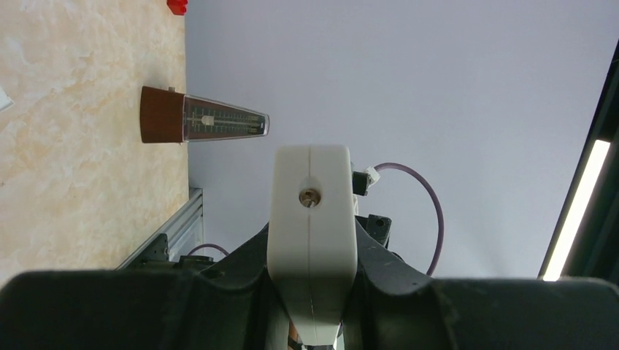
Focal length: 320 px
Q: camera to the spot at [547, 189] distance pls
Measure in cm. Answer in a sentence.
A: The distance between the lens and the spot at [547, 189] is 78.5 centimetres.
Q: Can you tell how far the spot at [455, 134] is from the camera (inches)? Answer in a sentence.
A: In camera coordinates, the spot at [455, 134] has a depth of 29.5 inches.
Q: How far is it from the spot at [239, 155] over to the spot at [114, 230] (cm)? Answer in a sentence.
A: Measured point to point, the spot at [239, 155] and the spot at [114, 230] are 36.1 centimetres apart.
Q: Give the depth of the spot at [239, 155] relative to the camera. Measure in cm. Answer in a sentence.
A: The estimated depth of the spot at [239, 155] from the camera is 78.3 centimetres.
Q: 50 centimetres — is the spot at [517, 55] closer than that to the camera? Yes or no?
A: No.
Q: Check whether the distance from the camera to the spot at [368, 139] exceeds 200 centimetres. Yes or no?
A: No.
